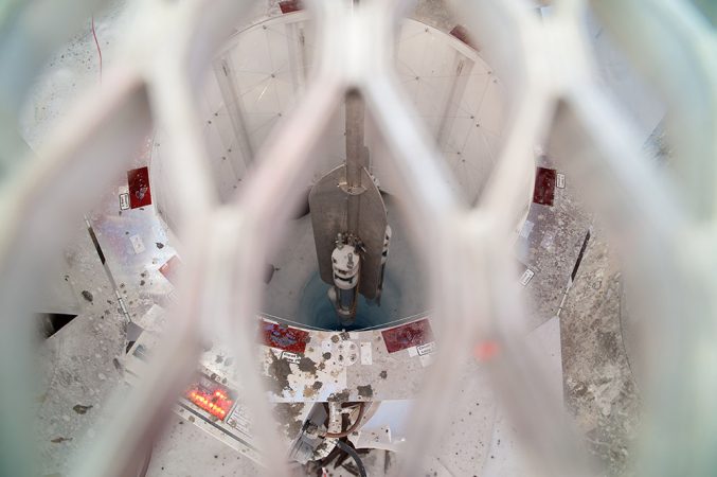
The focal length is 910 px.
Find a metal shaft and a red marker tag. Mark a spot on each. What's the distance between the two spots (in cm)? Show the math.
Metal shaft: pixel (354, 157), depth ~ 255.9 cm
Red marker tag: pixel (408, 335), depth ~ 275.1 cm
Difference in the image plane ~ 54.8 cm
Depth difference = 275.1 - 255.9 = 19.2 cm
Distance = sqrt(difference in the image plane**2 + depth difference**2) = sqrt(54.8**2 + 19.2**2) = 58.1 cm
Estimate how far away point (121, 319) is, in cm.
270.8
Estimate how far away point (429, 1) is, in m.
3.23
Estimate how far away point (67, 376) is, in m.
2.56
